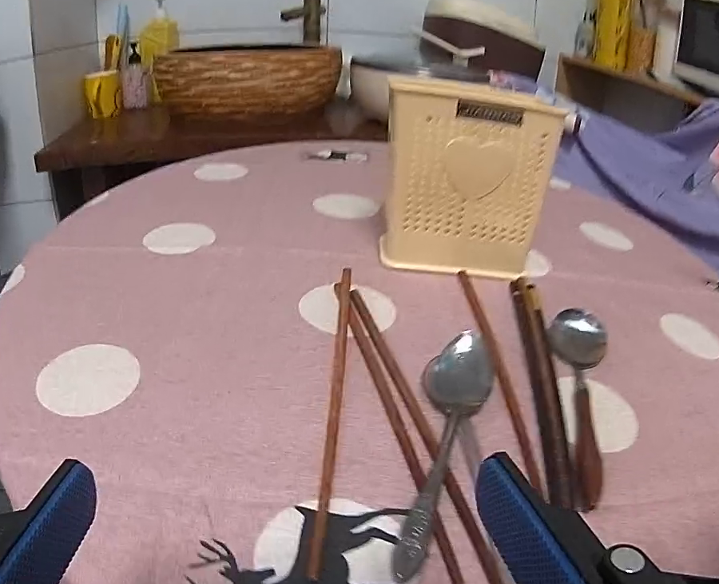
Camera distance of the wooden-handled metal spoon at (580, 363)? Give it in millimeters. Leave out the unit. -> 324
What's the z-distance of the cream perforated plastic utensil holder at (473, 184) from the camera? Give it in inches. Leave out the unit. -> 14.9
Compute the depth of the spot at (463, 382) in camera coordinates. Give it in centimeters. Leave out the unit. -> 27.3
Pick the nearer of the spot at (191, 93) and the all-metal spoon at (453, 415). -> all-metal spoon at (453, 415)
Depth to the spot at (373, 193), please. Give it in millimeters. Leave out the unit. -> 579
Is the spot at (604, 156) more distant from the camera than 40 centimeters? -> Yes
